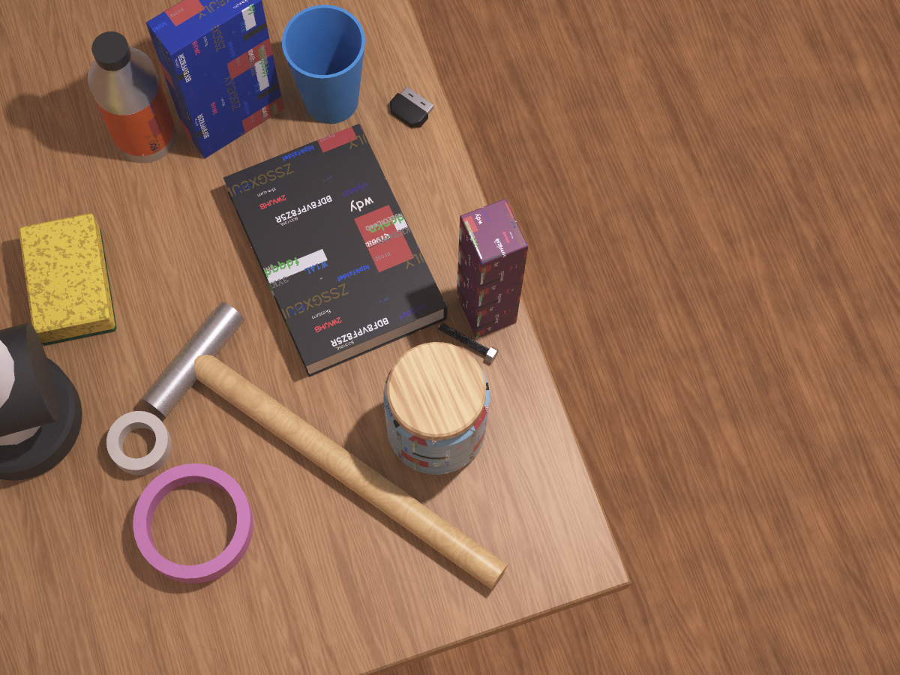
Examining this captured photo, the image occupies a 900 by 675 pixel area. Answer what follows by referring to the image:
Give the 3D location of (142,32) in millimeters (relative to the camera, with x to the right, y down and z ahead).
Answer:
(-293, -290, 1425)

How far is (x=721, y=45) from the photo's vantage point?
7.978ft

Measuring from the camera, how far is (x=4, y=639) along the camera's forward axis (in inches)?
48.83

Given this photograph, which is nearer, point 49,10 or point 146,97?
point 146,97

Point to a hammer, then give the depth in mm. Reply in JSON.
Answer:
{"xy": [310, 442], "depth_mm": 1271}

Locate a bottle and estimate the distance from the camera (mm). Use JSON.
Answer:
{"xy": [130, 99], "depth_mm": 1273}

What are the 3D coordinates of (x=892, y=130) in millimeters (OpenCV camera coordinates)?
(705, -330, 2385)

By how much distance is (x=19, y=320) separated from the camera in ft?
4.37

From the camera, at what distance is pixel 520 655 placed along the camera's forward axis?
211.3 cm

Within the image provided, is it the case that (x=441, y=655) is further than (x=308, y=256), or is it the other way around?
(x=441, y=655)

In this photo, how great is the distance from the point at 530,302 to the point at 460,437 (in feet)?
3.62

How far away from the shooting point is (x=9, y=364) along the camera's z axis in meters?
1.16

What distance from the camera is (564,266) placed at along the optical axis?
2.30 metres

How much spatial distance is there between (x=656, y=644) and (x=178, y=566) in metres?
1.05

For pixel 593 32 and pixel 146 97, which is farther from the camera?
pixel 593 32

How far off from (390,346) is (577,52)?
4.012 ft

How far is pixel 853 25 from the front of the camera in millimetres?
2446

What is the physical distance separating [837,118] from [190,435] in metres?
1.45

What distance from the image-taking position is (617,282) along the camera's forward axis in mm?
2297
